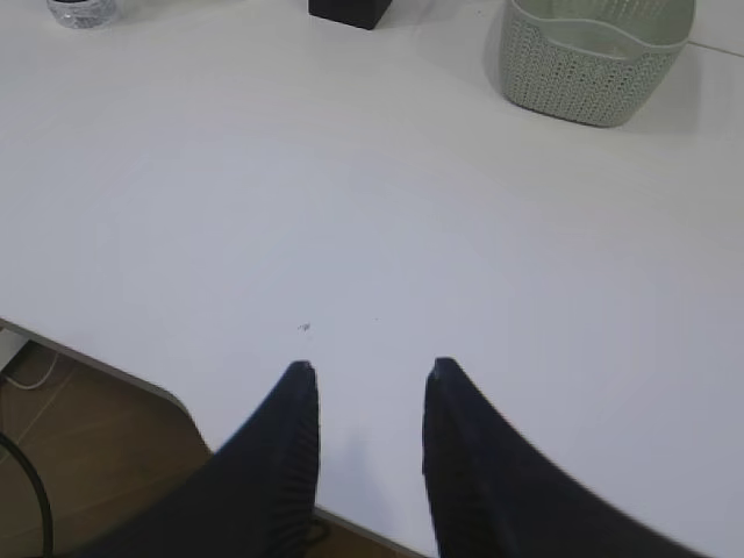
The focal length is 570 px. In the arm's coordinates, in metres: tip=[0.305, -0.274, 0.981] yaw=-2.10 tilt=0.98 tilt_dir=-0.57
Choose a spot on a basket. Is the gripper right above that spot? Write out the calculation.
Basket: at (582, 61)
Spot straight below the gripper: (338, 518)
Offset right in the image ≈ 0.192 m
Offset up in the image ≈ 0.335 m
Image right, in the arm's axes = (cos(yaw), sin(yaw)) = (cos(-2.10), sin(-2.10)) = (-0.505, -0.863)
Image up, in the arm's axes = (-sin(yaw), cos(yaw)) = (0.863, -0.505)
Move = offset right × image right + offset up × image up = 0.192 × (-0.505, -0.863) + 0.335 × (0.863, -0.505) = (0.192, -0.335) m
New position = tip + move = (0.305, -0.274) + (0.192, -0.335) = (0.497, -0.609) m
Distance to move = √(0.192² + (-0.335)²) = 0.386 m
Lined up (within 0.02 m)? 0.386 ≥ 0.02, so no
